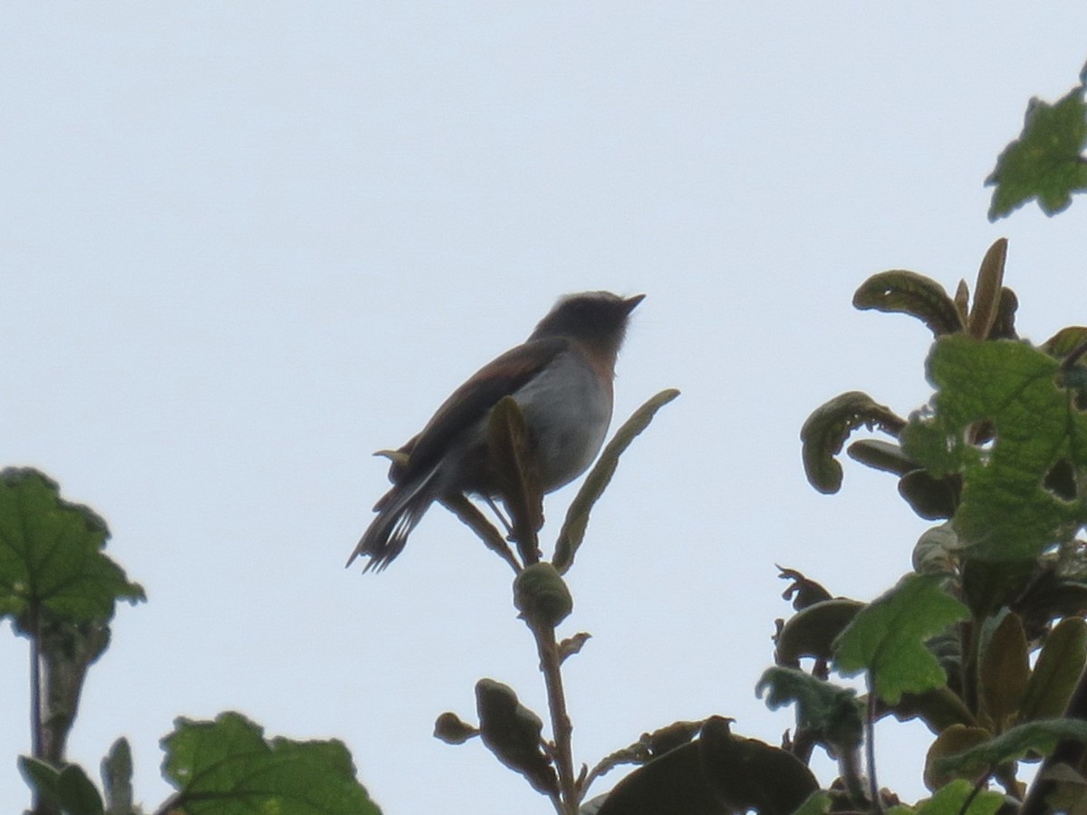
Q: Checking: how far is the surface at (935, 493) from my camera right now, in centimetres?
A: 74.0 cm
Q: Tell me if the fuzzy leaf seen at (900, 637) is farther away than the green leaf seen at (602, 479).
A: no
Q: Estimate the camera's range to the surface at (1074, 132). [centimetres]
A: 63.6 cm
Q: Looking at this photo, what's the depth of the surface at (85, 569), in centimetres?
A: 64.6 cm
